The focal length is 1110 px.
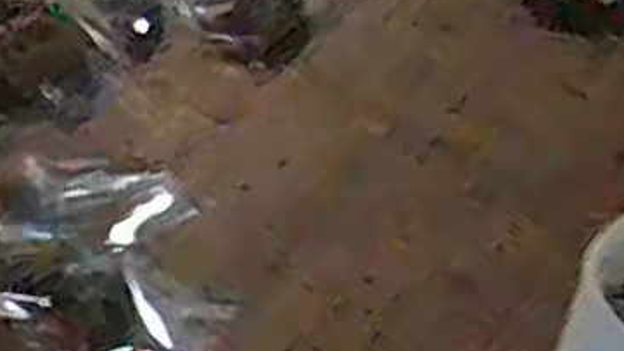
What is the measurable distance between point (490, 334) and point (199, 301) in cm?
19.8

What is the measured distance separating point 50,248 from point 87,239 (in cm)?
2.5

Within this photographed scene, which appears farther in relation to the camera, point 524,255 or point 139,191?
point 139,191

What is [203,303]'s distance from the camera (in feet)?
2.50

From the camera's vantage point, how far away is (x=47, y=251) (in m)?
0.75

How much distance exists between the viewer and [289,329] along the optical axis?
2.492 feet

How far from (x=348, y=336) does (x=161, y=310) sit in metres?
0.13

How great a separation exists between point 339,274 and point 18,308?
21.5 cm

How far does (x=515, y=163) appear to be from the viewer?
29.21 inches

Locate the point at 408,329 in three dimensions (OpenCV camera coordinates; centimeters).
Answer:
(6.4, 10.2, 74.0)

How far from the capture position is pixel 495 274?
0.71 metres

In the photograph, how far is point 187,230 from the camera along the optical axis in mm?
776

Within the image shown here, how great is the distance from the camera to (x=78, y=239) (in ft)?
2.50

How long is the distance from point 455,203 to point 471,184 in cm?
1.7

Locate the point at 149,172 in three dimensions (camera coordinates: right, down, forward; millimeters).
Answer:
(-116, -2, 795)

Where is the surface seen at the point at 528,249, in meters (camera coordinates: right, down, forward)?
(0.136, 0.047, 0.704)

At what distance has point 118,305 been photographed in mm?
752

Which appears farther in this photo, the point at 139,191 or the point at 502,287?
the point at 139,191

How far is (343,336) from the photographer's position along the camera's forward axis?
0.75 metres

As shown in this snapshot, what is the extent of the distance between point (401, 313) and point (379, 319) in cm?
1.6
